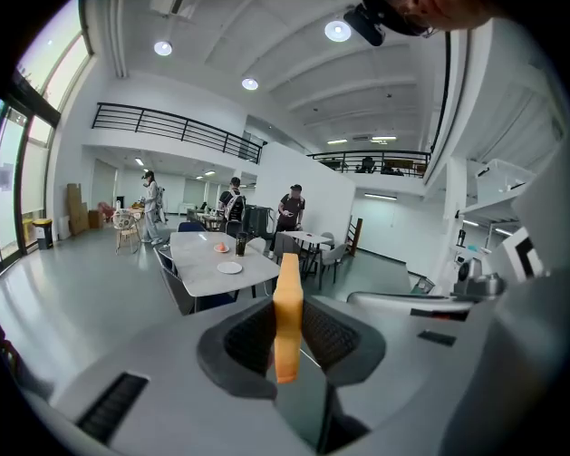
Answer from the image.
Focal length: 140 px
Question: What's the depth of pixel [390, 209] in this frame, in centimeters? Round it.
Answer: approx. 425cm

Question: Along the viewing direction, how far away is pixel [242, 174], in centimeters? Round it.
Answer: approx. 505cm

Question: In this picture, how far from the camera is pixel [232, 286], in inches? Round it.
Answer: approx. 25in

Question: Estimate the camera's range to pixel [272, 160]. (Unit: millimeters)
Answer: approx. 4409mm

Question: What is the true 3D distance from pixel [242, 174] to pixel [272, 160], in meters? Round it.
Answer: approx. 1.41m

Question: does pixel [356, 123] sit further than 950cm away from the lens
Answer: no

